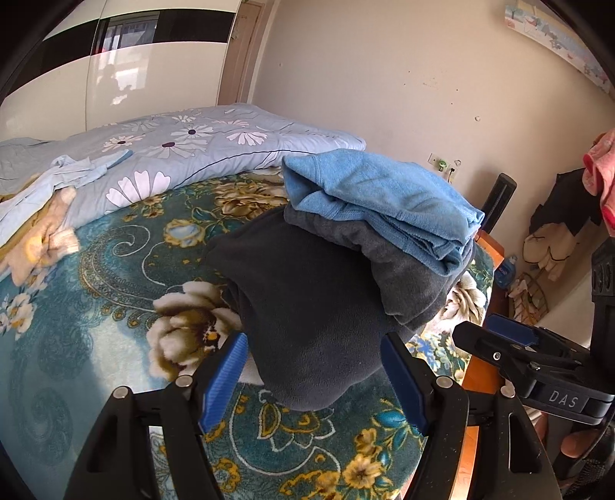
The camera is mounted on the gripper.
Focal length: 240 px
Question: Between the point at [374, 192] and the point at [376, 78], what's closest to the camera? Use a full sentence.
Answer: Between the point at [374, 192] and the point at [376, 78], the one more in the foreground is the point at [374, 192].

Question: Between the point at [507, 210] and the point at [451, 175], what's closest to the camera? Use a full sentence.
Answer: Between the point at [507, 210] and the point at [451, 175], the one more in the foreground is the point at [507, 210].

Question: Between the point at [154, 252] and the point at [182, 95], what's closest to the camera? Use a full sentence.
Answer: Between the point at [154, 252] and the point at [182, 95], the one more in the foreground is the point at [154, 252].

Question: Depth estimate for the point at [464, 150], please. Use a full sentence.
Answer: The z-distance from the camera to the point at [464, 150] is 4 ft.

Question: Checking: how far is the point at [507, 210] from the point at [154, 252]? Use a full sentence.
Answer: The real-world distance between the point at [507, 210] and the point at [154, 252] is approximately 7 ft.

